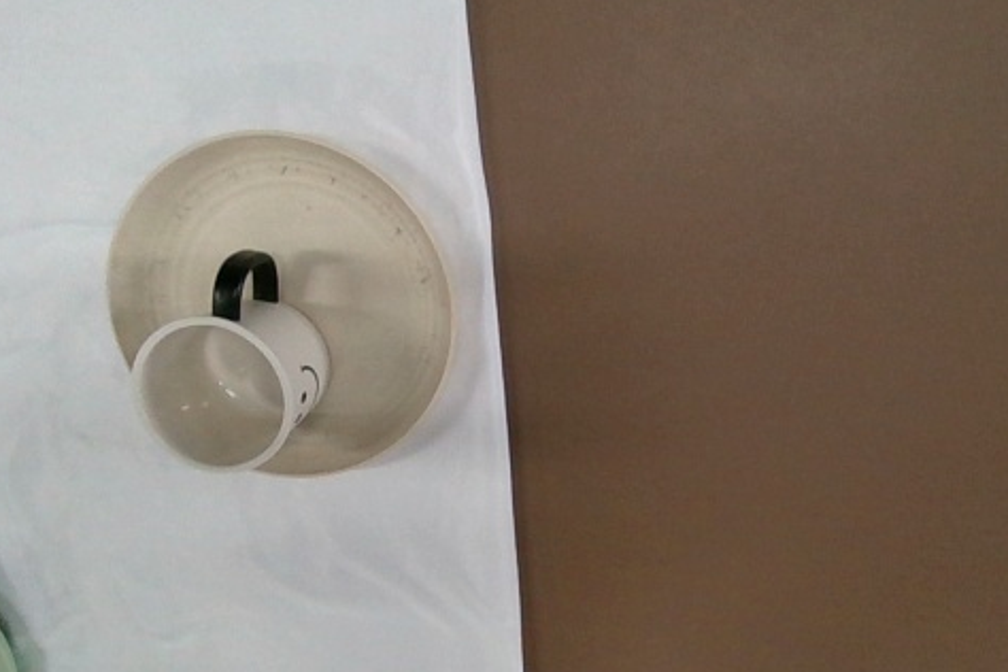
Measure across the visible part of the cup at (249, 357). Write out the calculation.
Physical size ≈ 11.6 cm
Edge pixels: (165, 442), (296, 311)
Apparent size = √((296 − 165)² + (442 − 311)²) = 185 px
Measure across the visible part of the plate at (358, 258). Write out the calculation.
Physical size ≈ 22.4 cm
Edge pixels: (146, 183), (428, 407)
Apparent size = √((428 − 146)² + (407 − 183)²) = 360 px
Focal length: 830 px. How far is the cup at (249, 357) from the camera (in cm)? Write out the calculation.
Distance from the camera = focal length × physical size ÷ apparent size = 830 × 11.6 ÷ 185 = 52.0 cm
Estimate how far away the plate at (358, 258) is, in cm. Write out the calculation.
Distance from the camera = focal length × physical size ÷ apparent size = 830 × 22.4 ÷ 360 = 51.6 cm
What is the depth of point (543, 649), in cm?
62.7
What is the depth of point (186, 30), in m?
0.51
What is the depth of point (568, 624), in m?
0.62
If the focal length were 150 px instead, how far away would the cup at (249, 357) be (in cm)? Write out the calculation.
Distance from the camera = focal length × physical size ÷ apparent size = 150 × 11.6 ÷ 185 = 9.4 cm
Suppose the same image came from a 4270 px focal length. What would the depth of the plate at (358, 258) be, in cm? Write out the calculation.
Distance from the camera = focal length × physical size ÷ apparent size = 4270 × 22.4 ÷ 360 = 265.7 cm
